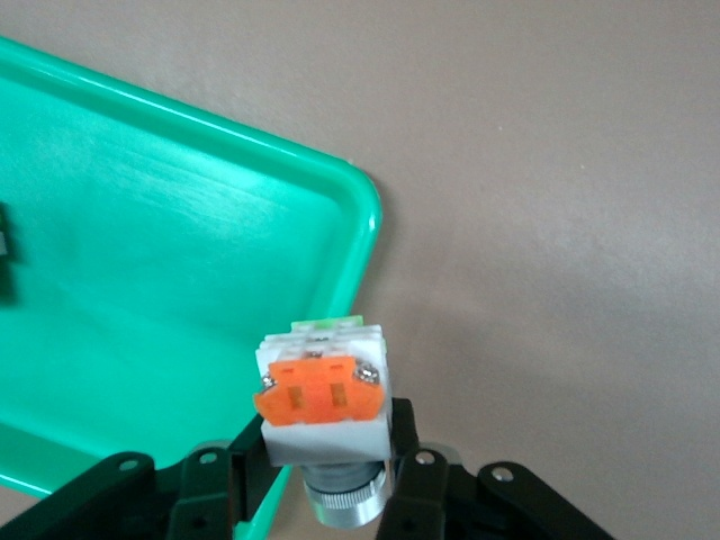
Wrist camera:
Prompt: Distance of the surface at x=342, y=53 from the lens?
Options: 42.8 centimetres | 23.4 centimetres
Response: 23.4 centimetres

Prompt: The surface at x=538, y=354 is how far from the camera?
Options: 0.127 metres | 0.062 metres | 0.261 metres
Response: 0.261 metres

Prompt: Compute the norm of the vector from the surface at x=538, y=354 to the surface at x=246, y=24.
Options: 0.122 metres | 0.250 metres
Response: 0.250 metres

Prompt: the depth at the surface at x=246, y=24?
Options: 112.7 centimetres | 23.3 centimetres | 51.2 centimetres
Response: 23.3 centimetres

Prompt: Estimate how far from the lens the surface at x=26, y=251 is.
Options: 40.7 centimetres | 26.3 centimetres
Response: 26.3 centimetres

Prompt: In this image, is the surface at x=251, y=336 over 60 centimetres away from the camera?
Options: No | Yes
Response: No

